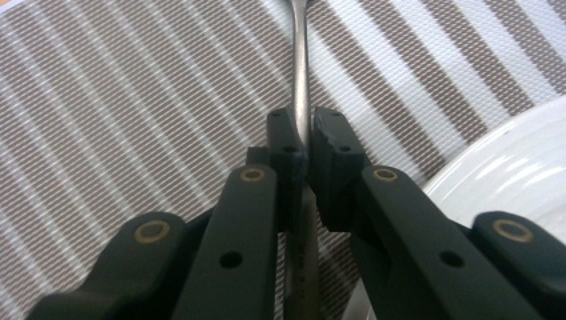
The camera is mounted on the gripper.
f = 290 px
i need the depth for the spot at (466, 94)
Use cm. 11.5 centimeters
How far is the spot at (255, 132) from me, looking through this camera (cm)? 11.0 centimeters
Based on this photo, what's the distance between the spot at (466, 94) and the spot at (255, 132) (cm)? 8.5 centimeters
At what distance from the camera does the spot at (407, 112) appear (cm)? 11.3 centimeters
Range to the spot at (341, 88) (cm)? 11.3 centimeters
